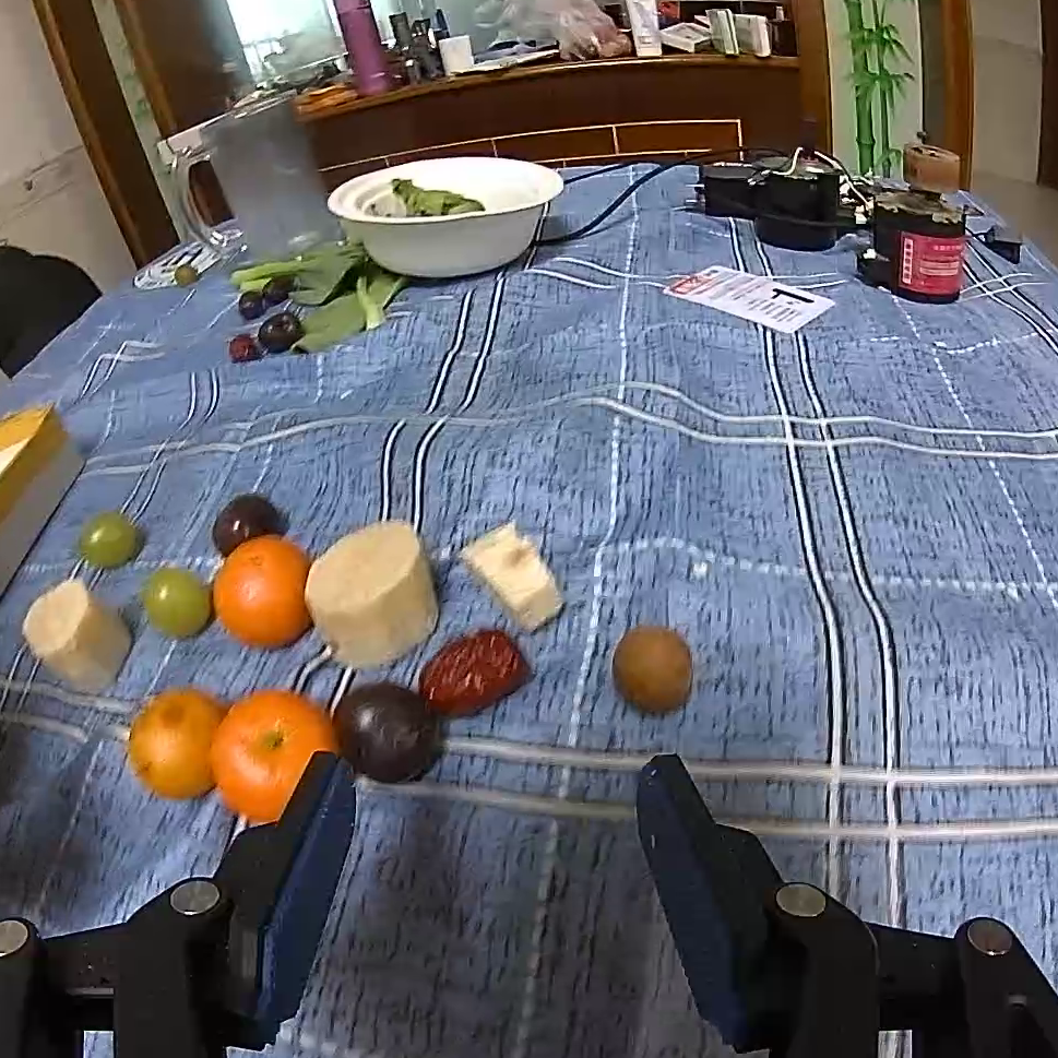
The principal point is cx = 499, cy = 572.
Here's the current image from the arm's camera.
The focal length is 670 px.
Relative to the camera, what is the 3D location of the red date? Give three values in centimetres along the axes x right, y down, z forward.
-0.4, 2.1, 17.5
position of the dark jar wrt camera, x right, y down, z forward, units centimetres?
23.7, -18.7, 27.5
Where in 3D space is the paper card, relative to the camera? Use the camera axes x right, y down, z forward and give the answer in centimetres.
14.2, -15.8, 31.6
